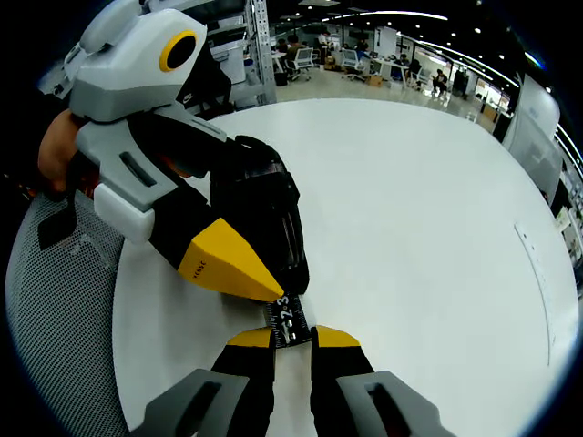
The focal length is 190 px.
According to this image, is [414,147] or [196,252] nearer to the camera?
[196,252]

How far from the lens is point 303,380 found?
107mm

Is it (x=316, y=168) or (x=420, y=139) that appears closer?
(x=316, y=168)

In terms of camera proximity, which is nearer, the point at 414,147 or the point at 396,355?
the point at 396,355

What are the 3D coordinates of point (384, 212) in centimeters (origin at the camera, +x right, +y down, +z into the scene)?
(9.2, -1.9, 17.9)

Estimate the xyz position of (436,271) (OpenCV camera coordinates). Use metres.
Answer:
(0.133, 0.037, 0.141)

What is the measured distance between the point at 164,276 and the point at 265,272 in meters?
0.131

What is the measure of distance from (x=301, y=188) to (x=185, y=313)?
0.166 metres

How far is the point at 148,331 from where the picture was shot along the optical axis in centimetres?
12.3

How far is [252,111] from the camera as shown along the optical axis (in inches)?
14.94

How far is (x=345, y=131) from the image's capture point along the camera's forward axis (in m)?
0.267

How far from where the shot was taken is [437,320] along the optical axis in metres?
0.118

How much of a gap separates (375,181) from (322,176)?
63 millimetres

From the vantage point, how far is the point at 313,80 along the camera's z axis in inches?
115.18

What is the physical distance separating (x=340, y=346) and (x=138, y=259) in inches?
8.55

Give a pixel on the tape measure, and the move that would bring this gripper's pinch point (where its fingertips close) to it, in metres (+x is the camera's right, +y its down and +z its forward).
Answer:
(288, 322), offset (-0.007, -0.006, -0.016)

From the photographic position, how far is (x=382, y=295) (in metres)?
0.136

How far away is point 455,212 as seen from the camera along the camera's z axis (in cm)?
17.5
